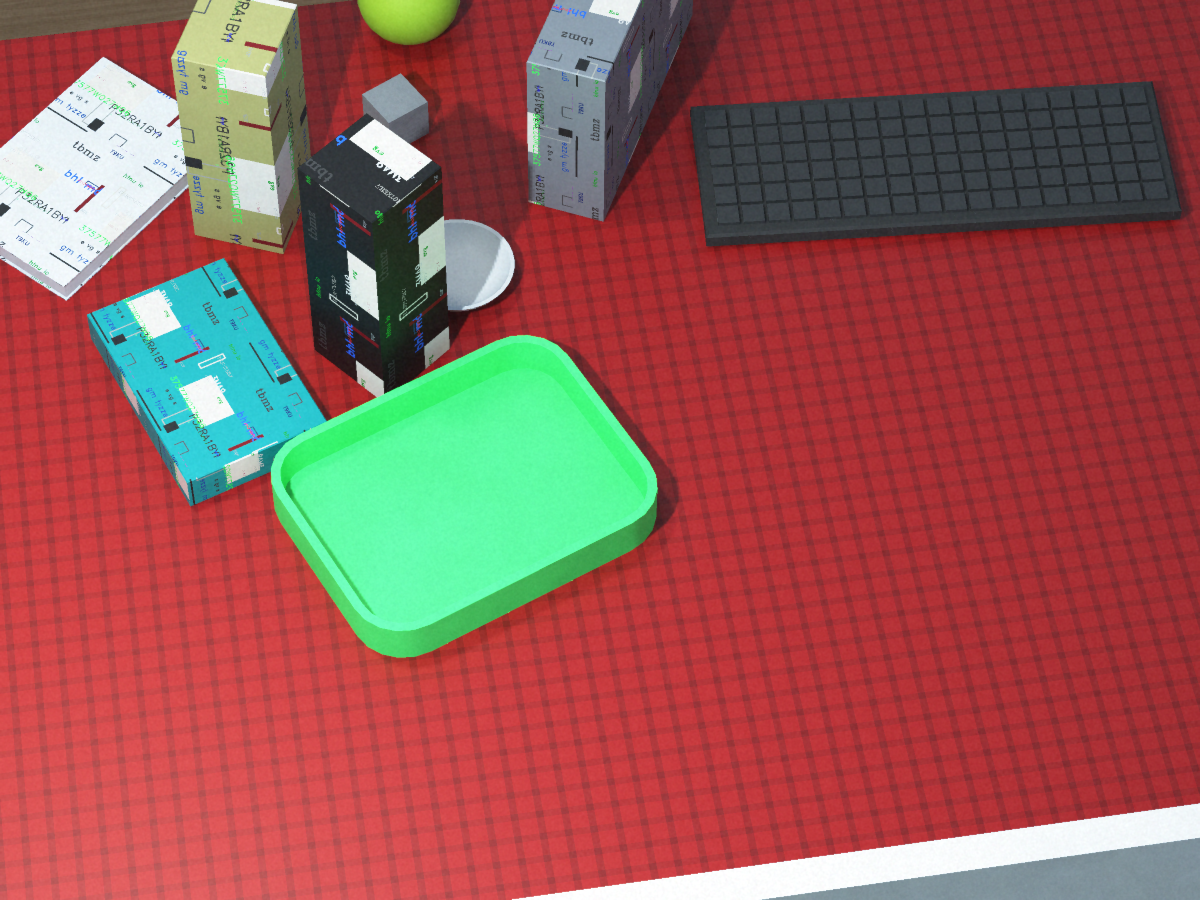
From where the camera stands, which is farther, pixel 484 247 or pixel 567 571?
pixel 484 247

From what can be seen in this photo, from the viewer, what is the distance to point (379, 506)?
8.242 ft

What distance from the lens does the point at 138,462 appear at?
253.7 cm

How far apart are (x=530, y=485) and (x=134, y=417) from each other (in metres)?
0.292

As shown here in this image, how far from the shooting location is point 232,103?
2.521m

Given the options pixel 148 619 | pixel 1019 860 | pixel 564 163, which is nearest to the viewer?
pixel 1019 860

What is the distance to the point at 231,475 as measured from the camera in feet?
8.238

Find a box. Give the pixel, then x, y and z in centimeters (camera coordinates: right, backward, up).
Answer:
[204,379], at (-28.3, -254.3, 5.0)

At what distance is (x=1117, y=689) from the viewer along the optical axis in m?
2.431

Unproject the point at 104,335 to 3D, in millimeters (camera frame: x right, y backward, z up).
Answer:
(-358, -2565, 83)

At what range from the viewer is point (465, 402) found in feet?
8.419

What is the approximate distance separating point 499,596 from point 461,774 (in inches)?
5.17

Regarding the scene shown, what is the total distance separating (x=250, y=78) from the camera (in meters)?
2.493

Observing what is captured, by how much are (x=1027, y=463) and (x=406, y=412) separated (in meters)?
0.447

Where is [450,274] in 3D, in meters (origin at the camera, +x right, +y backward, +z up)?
(-0.111, -2.634, 0.130)

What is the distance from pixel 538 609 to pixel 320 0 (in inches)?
66.76

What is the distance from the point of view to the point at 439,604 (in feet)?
8.085

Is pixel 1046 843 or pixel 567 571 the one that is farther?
pixel 567 571
